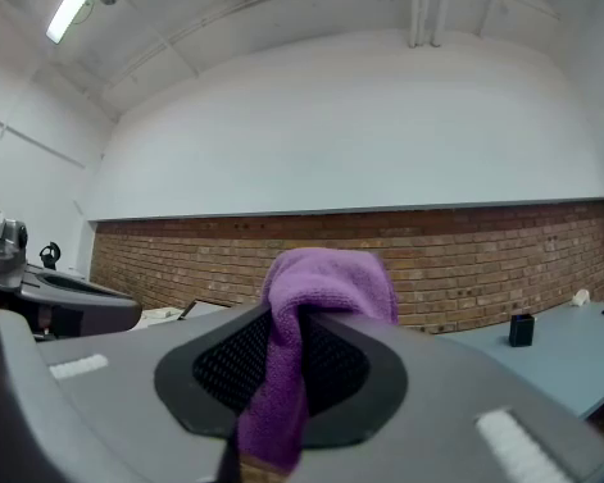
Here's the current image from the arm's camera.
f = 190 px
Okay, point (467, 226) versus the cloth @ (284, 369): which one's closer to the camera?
the cloth @ (284, 369)

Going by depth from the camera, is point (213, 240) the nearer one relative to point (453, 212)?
no

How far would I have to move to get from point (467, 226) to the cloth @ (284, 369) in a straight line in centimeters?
around 126.0 cm

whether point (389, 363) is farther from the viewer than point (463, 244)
no

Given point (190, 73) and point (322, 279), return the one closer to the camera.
point (322, 279)

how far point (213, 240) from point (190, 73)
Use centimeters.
around 191.6 cm

